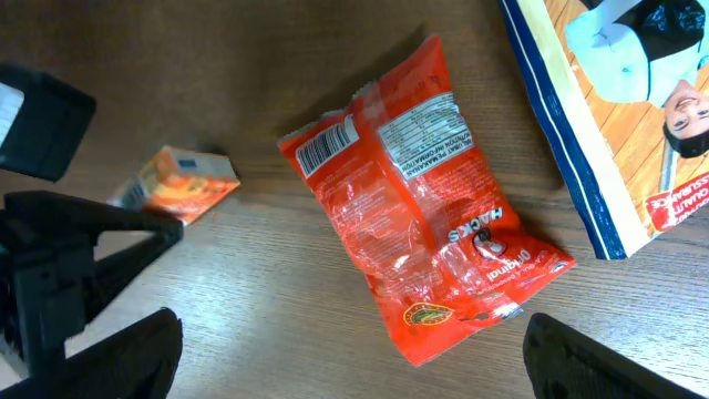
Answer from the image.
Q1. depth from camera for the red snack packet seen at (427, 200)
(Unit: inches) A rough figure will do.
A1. 7 in

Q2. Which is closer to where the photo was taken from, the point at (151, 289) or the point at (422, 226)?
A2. The point at (422, 226)

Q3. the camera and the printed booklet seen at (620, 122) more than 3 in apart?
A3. Yes

